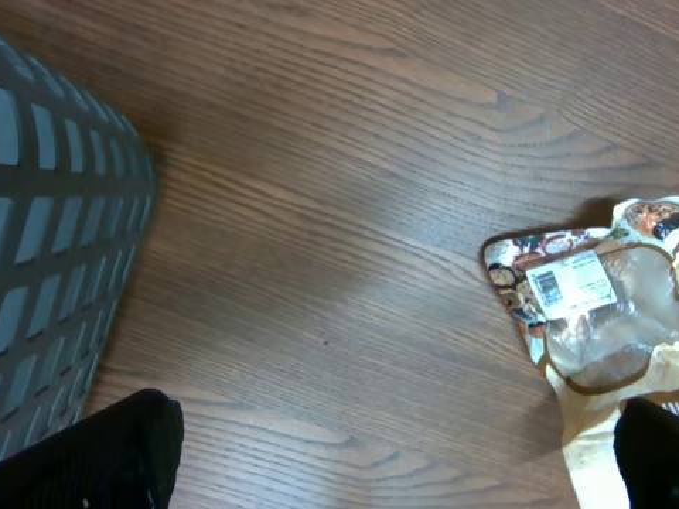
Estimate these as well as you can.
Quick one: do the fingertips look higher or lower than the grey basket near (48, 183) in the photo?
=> lower
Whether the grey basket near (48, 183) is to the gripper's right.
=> no
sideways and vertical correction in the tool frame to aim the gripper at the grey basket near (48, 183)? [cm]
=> 12.4 cm left, 2.4 cm up
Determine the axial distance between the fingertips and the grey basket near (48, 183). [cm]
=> roughly 8.7 cm
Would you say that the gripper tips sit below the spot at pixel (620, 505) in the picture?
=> no
